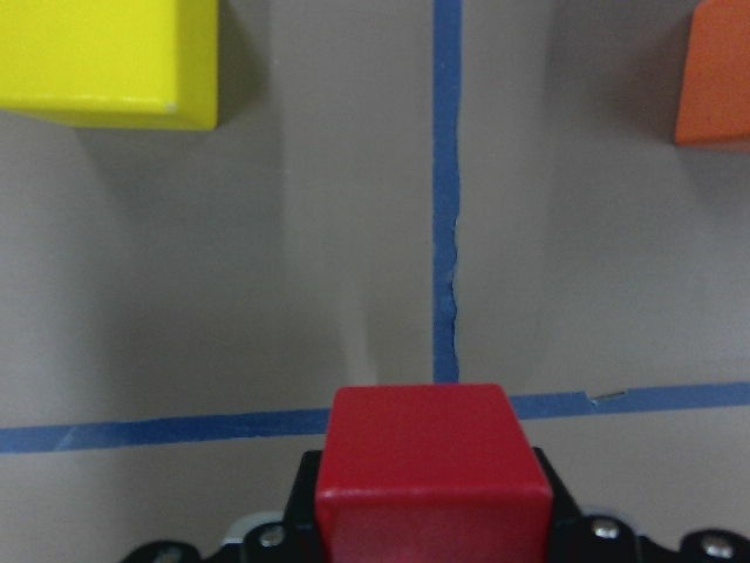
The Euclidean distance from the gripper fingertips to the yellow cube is 5.5 inches.
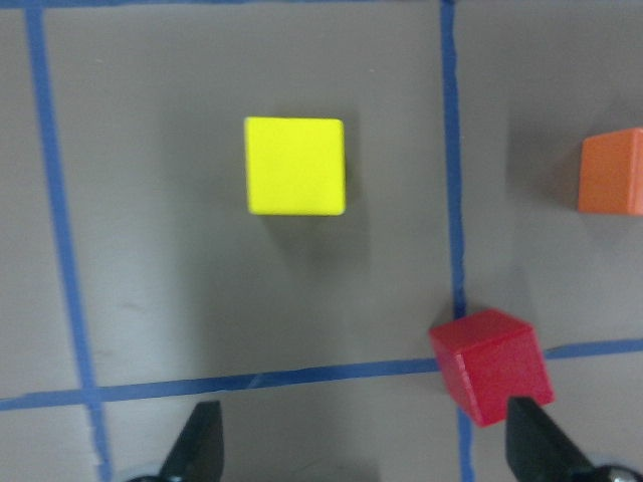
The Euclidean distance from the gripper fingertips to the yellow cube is 5.2 inches.
